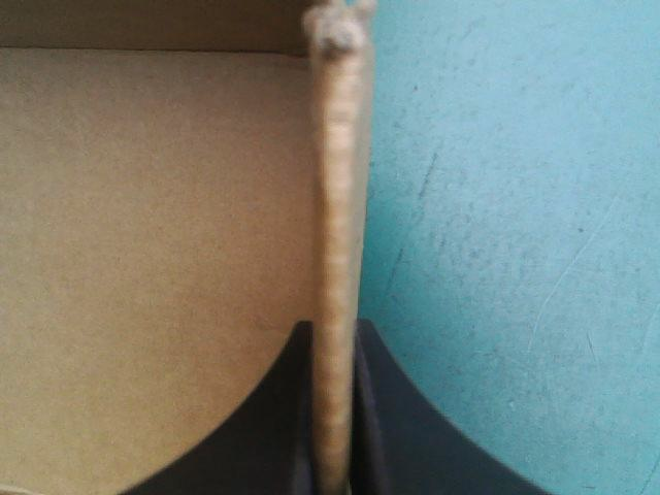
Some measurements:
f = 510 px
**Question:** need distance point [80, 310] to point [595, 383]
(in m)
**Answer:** 0.227 m.

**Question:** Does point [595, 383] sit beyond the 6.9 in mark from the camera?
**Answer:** Yes.

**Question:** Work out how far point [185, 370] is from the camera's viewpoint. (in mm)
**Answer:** 179 mm.

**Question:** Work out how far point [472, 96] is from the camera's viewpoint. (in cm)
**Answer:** 27.2 cm.

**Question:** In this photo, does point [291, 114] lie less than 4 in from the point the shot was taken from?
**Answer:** No.

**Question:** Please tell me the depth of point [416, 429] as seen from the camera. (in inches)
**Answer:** 3.0 in.

